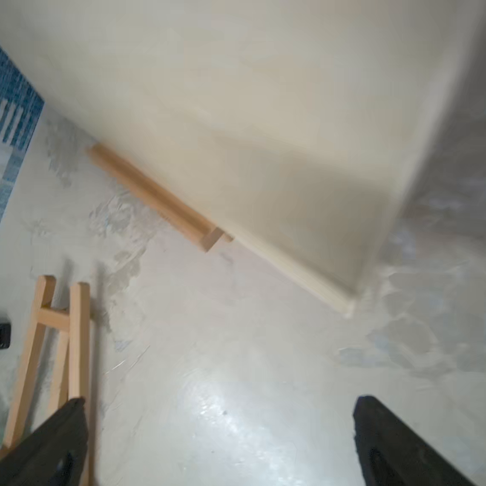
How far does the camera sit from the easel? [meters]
0.324 meters.
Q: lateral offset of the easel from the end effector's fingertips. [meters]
0.169 meters left.
